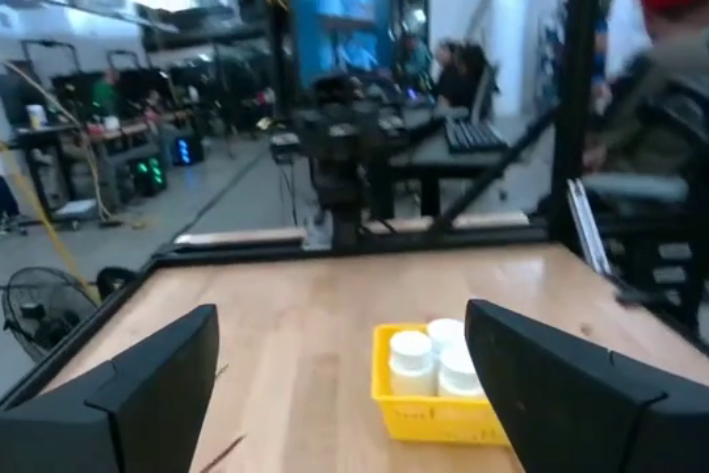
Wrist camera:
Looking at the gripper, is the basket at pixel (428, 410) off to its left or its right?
Right
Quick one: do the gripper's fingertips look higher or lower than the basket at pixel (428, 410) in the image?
Higher
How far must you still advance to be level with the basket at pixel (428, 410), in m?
About 0.183 metres
